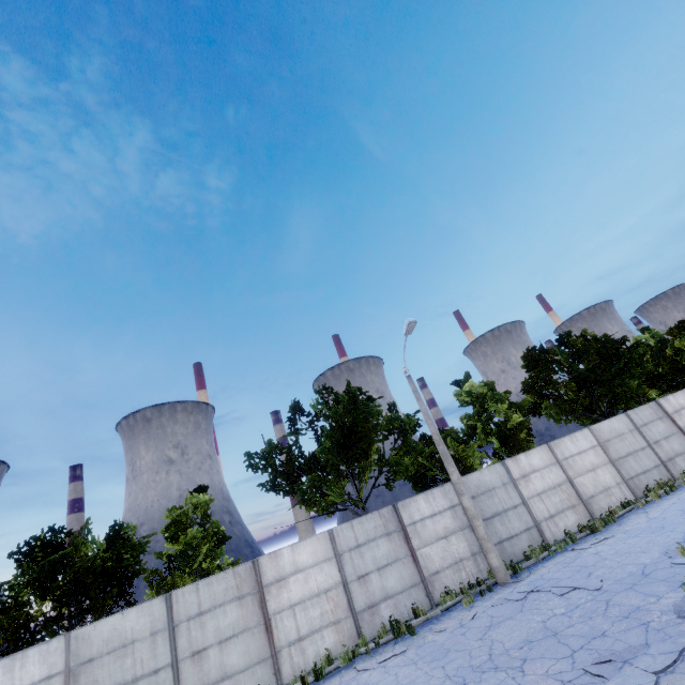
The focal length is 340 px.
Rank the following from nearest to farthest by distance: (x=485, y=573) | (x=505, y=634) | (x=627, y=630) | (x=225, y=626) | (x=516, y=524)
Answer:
1. (x=627, y=630)
2. (x=505, y=634)
3. (x=225, y=626)
4. (x=485, y=573)
5. (x=516, y=524)

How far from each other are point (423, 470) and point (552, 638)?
13107 millimetres

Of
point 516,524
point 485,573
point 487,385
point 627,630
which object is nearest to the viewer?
point 627,630

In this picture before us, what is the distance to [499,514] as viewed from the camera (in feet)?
49.0

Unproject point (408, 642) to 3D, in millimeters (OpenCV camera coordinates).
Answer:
(2048, 9341, 10656)

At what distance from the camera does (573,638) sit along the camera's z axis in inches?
297

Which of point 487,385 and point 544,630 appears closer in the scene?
point 544,630

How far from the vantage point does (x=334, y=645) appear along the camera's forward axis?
1171cm

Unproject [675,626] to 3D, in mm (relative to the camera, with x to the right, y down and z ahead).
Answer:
(6464, 5510, 6641)

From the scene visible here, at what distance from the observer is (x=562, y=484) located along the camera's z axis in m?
16.2

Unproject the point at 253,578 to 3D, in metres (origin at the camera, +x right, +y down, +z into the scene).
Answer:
(-3.17, 8.37, 12.15)

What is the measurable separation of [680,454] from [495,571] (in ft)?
45.5

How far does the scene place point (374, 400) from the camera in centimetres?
1958

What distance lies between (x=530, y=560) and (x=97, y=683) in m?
15.1

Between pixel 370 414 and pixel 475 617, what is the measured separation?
9722mm

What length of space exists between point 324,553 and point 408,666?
460 centimetres

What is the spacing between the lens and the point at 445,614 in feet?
38.4

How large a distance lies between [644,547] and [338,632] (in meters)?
10.4

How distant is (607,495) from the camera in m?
16.3

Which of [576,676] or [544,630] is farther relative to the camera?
[544,630]

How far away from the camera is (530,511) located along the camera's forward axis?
15.2m

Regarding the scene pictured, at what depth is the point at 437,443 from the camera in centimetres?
1468

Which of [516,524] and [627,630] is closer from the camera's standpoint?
[627,630]
